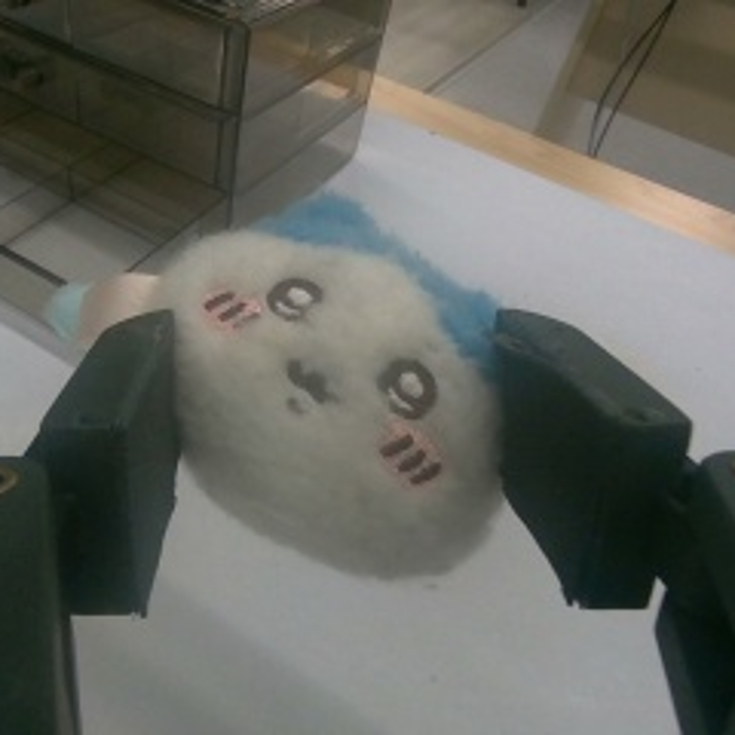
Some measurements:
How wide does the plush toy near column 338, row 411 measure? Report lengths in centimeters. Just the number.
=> 4.6
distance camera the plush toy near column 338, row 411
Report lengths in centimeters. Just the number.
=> 9.1
